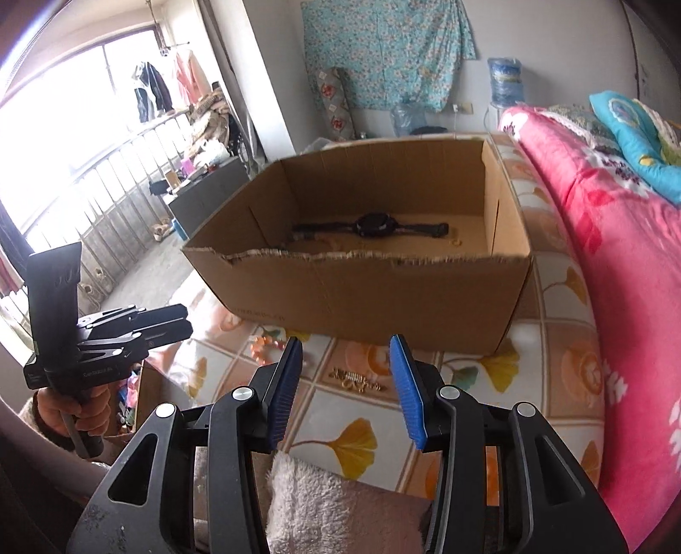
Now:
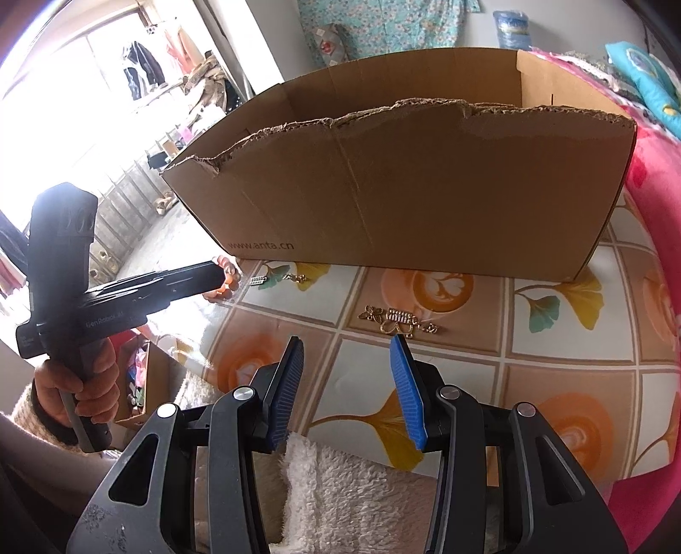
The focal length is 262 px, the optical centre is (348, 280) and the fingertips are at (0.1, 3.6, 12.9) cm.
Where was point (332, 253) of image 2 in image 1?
[312, 326]
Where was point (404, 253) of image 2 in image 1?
[362, 333]
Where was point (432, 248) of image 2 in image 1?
[381, 332]
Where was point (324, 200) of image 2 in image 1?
[306, 297]
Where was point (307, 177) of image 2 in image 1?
[295, 284]
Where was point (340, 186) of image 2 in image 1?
[316, 292]
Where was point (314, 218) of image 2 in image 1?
[299, 306]
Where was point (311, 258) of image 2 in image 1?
[297, 327]
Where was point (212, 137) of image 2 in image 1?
[221, 218]
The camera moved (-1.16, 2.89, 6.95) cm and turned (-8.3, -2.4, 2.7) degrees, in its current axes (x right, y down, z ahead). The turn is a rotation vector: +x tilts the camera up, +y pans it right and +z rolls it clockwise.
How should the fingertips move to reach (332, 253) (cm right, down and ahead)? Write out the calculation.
Match in image 1: (312, 326)
Lens distortion: small
Without the rotation = (312, 326) rotated by (8.3, 2.4, -2.7) degrees = (325, 289)
Disparity in y = 289 - 253 = 36 px
Pixels from centre = 289 - 280 = 9 px
Depth = (focal length * move down - pixels from centre * move ahead) / disparity = (262 * 2.89 - 9 * 6.95) / 36 = (757.18 - 62.55) / 36 = 694.63 / 36 = 19.3 cm
Right of the camera = (x - centre x) * depth / focal length = (332 - 348) * 19.3 / 262 = -1.2 cm
Down from the camera = (y - centre y) * depth / focal length = (253 - 280) * 19.3 / 262 = -2.0 cm
Offset = (right, down, depth) - fingertips = (-1.2, -2.0, 19.3) - (0.1, 3.6, 12.9) = (-1.3, -5.6, 6.4) cm
Is that point where the fingertips would close? no
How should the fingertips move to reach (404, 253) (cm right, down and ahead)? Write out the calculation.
Match in image 1: (362, 333)
Lens distortion: small
Without the rotation = (362, 333) rotated by (8.3, 2.4, -2.7) degrees = (374, 294)
Disparity in y = 294 - 253 = 41 px
Pixels from centre = 294 - 280 = 14 px
Depth = (focal length * move down - pixels from centre * move ahead) / disparity = (262 * 2.89 - 14 * 6.95) / 41 = (757.18 - 97.3) / 41 = 659.88 / 41 = 16.1 cm
Right of the camera = (x - centre x) * depth / focal length = (404 - 348) * 16.1 / 262 = 3.4 cm
Down from the camera = (y - centre y) * depth / focal length = (253 - 280) * 16.1 / 262 = -1.7 cm
Offset = (right, down, depth) - fingertips = (3.4, -1.7, 16.1) - (0.1, 3.6, 12.9) = (3.3, -5.3, 3.2) cm
Is that point where the fingertips would close? no
